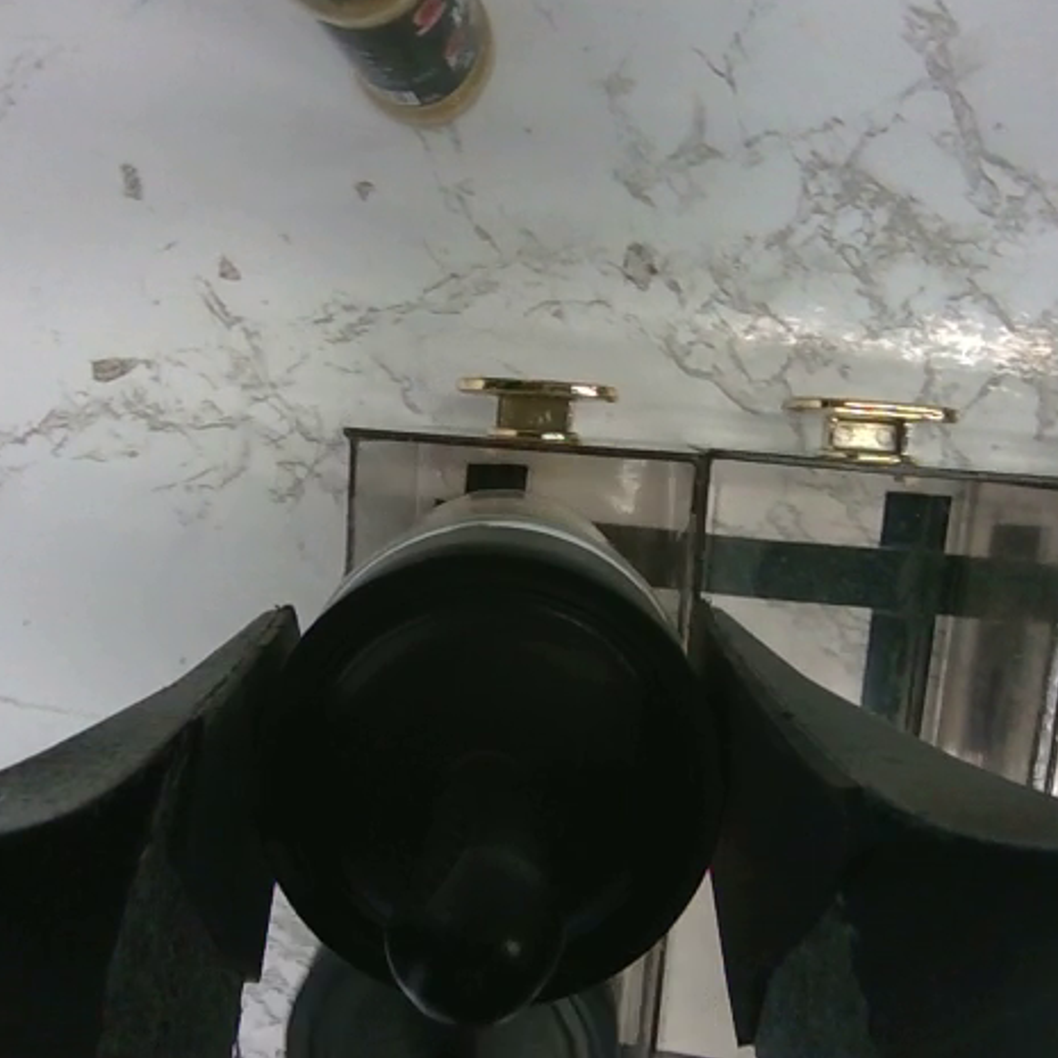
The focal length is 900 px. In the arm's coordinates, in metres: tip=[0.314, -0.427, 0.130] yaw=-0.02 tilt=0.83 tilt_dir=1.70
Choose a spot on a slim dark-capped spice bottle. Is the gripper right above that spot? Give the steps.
Slim dark-capped spice bottle: at (412, 30)
Where the gripper would land: (566, 555)
Gap right in the image: about -0.028 m
Gap up in the image: about 0.123 m
Image right, in the arm's axes = (cos(yaw), sin(yaw)) = (cos(-0.02), sin(-0.02)) = (1.000, -0.020)
Image up, in the arm's axes = (-sin(yaw), cos(yaw)) = (0.020, 1.000)
Move = gap right * image right + gap up * image up = -0.028 * (1.000, -0.020) + 0.123 * (0.020, 1.000) = (-0.026, 0.124) m
Goal = tip + move = (0.314, -0.427) + (-0.026, 0.124) = (0.288, -0.303) m
Length of the move = sqrt((-0.026)^2 + 0.124^2) = 0.127 m
Lined up (within 0.02 m)? 0.127 >= 0.02, so no
